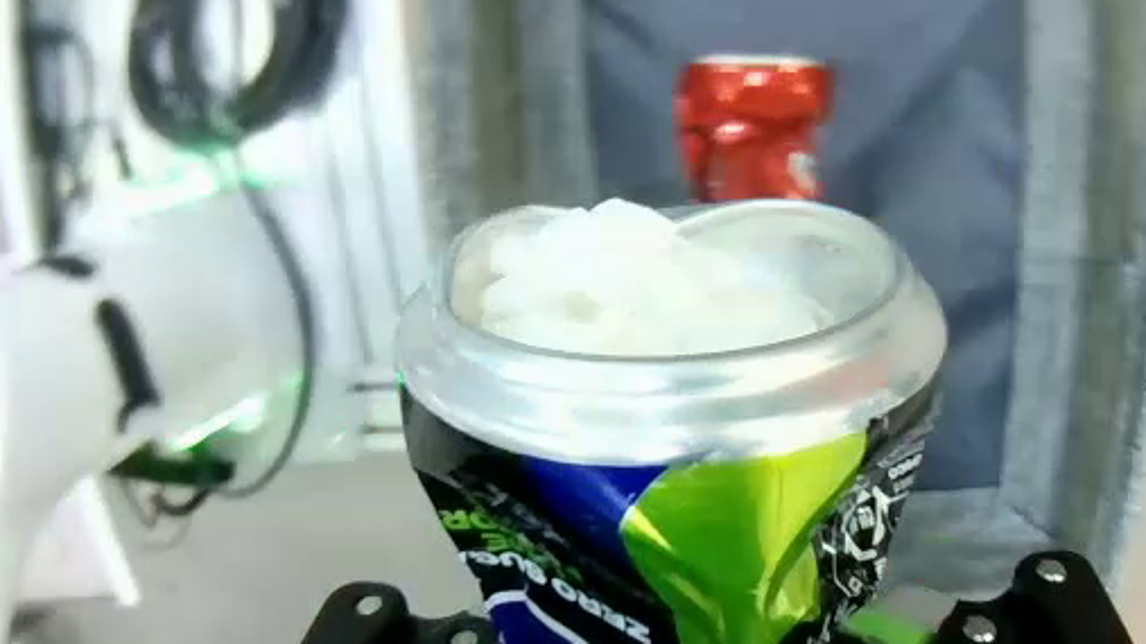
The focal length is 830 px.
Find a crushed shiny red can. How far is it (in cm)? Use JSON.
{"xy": [753, 111], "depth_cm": 24.1}
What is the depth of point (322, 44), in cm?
43.3
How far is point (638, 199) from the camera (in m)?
0.307
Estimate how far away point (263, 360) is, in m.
0.465
